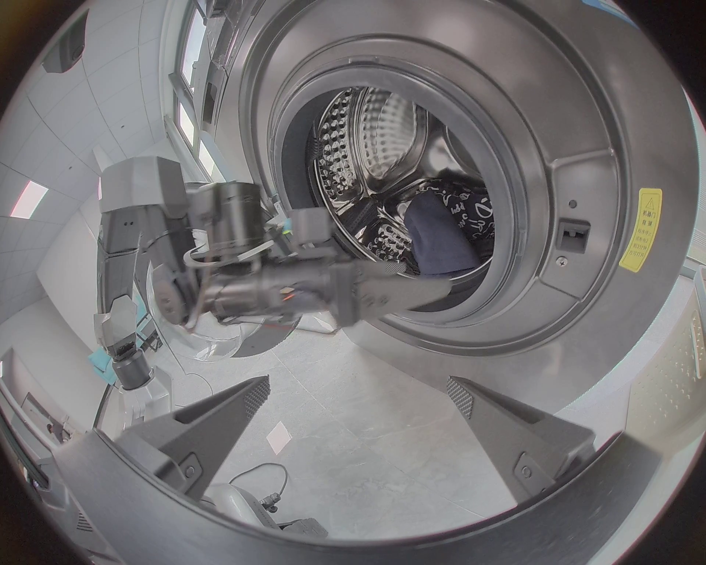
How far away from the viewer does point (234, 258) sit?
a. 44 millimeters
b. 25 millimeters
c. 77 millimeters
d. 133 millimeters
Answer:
d
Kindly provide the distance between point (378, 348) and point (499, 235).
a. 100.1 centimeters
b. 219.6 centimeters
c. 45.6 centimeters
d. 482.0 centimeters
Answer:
c
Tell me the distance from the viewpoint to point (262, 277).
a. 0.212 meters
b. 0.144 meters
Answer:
b
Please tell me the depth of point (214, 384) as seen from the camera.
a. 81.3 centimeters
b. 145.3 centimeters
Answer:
a
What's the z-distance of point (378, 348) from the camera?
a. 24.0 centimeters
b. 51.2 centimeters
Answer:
b
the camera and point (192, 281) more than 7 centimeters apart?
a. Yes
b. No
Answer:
a
